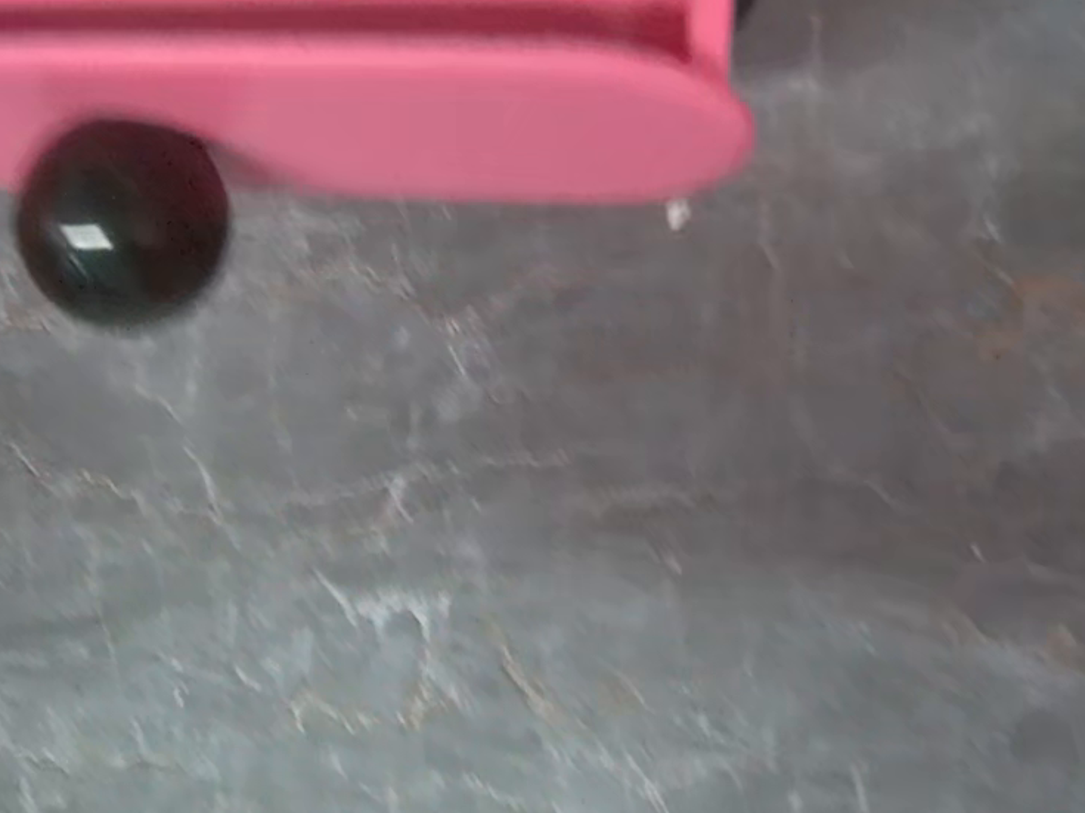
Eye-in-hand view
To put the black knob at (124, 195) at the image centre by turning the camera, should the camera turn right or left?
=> left
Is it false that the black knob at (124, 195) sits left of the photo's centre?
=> no
